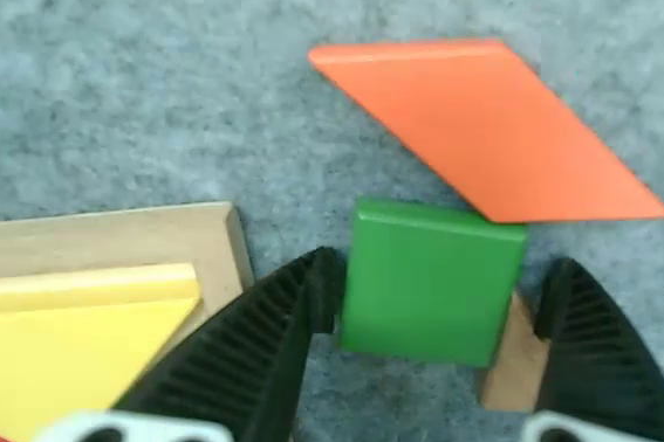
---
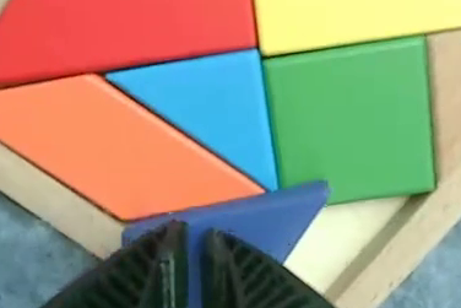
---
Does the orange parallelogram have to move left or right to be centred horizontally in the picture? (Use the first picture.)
left

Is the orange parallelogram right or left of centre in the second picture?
left

